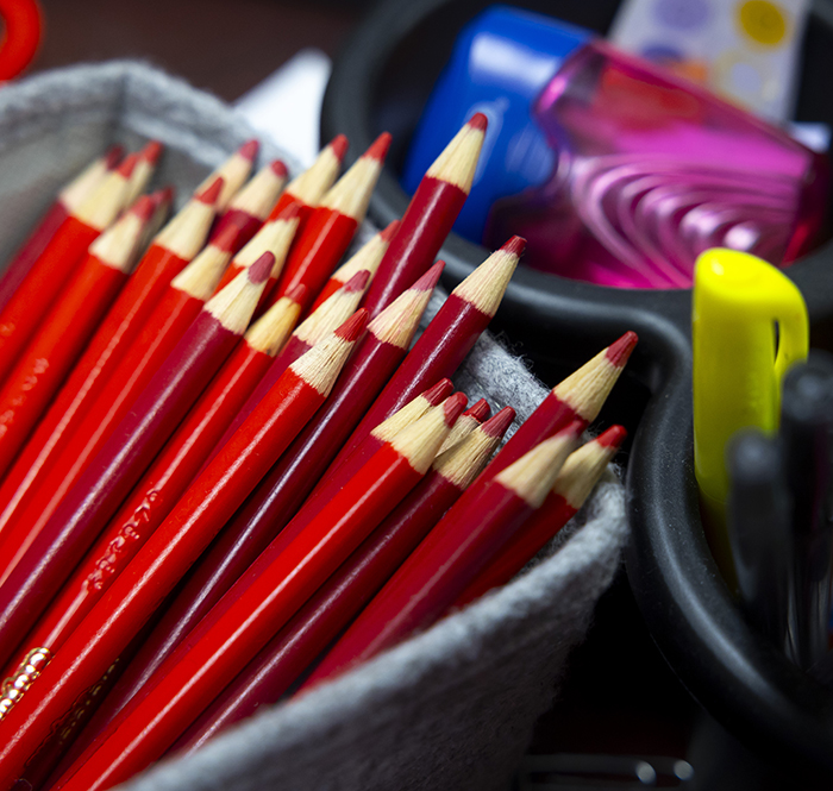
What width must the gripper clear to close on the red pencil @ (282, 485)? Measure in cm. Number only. 0.7
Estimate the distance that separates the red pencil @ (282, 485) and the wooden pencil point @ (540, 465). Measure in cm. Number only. 4.9
